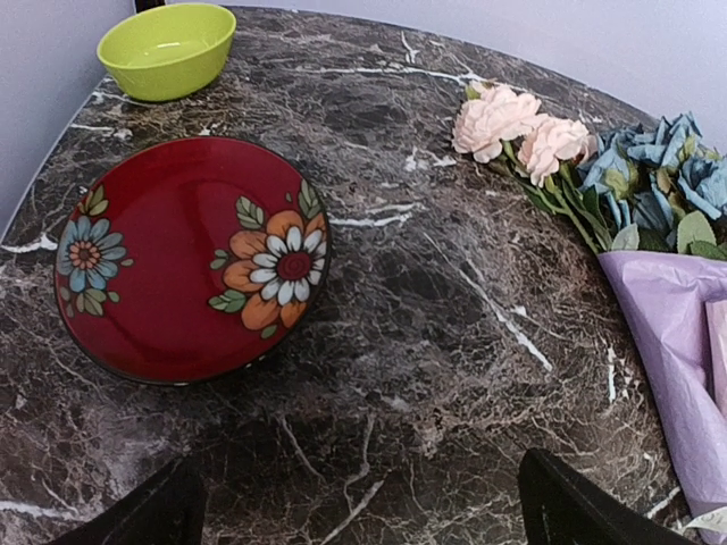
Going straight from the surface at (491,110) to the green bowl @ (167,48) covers 27.8 cm.
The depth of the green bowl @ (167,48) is 27.9 cm.
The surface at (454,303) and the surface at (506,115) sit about 14.6 cm from each other.
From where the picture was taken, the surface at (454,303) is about 22.2 cm away.
